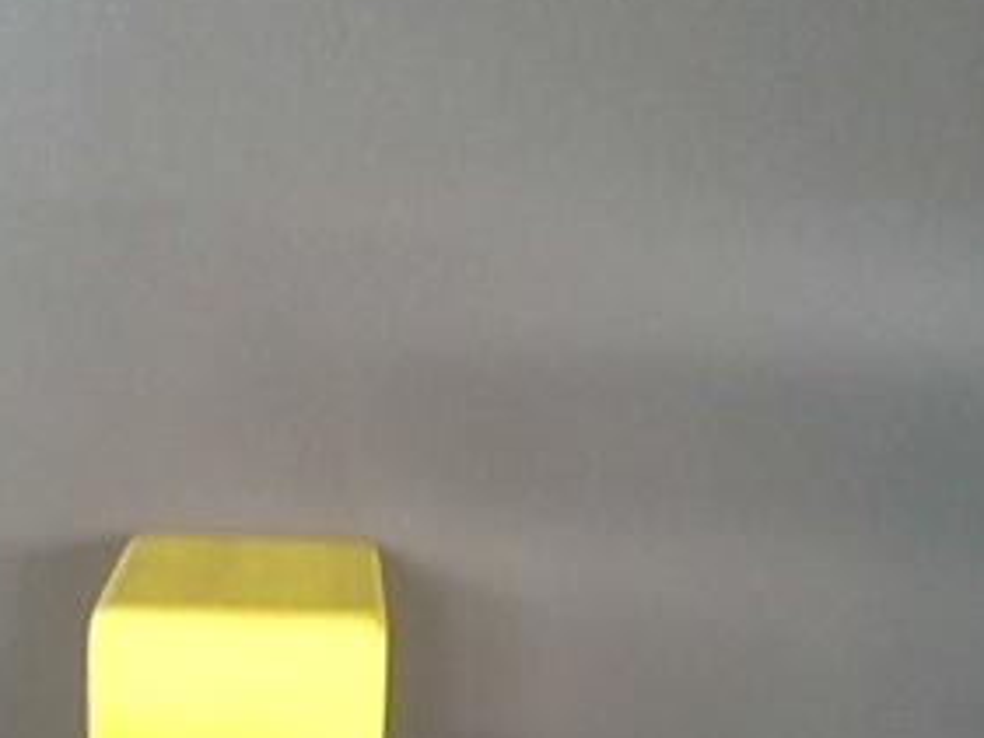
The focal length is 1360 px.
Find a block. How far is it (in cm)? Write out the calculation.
Pixel: (239, 711)
Edge pixels: (87, 704), (388, 714)
Span in pixels = √((388 - 87)² + (714 - 704)²) = 301 px
Real span ≈ 5.1 cm
Distance = focal length · real span / span in pixels = 1360 · 5.1 / 301 = 23.0 cm
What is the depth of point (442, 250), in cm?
25.6
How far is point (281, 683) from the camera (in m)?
0.228
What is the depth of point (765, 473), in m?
0.269
